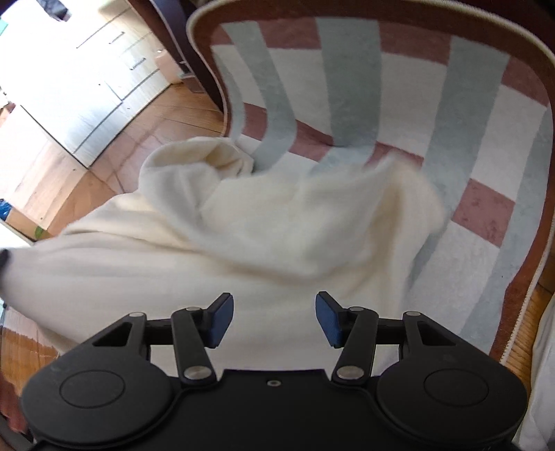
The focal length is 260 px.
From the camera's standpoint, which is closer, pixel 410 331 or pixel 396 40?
pixel 410 331

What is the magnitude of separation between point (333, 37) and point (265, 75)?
127 mm

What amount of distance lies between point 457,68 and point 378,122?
4.84 inches

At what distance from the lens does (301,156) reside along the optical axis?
0.35 meters

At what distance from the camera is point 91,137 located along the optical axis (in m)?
1.02

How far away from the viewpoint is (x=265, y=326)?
20.1 cm

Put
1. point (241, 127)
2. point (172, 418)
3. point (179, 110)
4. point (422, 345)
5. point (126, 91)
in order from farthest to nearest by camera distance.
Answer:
point (126, 91) > point (179, 110) > point (241, 127) > point (422, 345) > point (172, 418)

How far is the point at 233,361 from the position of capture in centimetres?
19.6

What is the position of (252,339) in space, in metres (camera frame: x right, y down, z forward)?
(-0.017, 0.078, 0.199)

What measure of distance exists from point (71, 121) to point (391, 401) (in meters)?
1.49

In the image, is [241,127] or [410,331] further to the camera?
[241,127]

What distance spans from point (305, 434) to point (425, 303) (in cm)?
20.0

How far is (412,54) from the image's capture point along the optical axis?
177 mm

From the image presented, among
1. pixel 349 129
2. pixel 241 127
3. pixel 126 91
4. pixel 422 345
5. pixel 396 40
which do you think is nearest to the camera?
pixel 422 345

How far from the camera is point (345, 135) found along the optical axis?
312 millimetres

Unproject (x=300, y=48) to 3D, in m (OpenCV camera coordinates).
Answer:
(0.029, -0.212, 0.225)

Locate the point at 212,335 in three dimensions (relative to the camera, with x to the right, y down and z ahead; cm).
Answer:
(-2.3, 3.5, 9.1)

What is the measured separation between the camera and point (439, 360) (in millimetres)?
55

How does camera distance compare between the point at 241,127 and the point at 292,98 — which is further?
the point at 241,127

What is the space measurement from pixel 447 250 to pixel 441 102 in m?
0.15

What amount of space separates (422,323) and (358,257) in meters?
0.14

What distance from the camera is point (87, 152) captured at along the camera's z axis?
1.04 meters

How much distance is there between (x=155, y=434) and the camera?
3.6 cm
